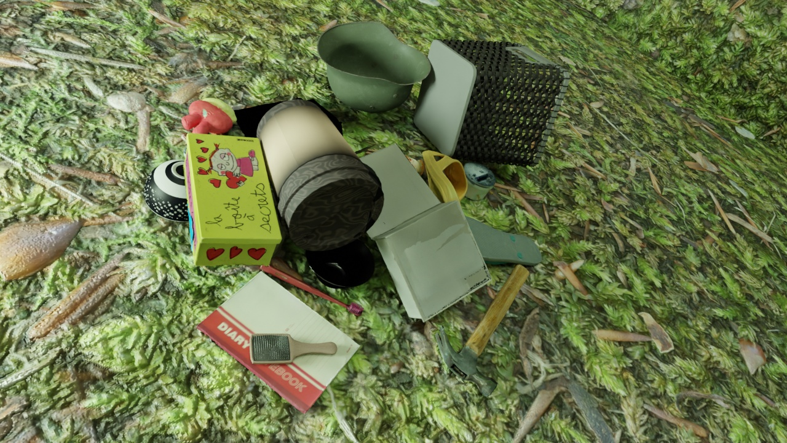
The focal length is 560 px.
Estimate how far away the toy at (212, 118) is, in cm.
113.5
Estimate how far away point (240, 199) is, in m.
0.847
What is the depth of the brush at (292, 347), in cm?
86.0
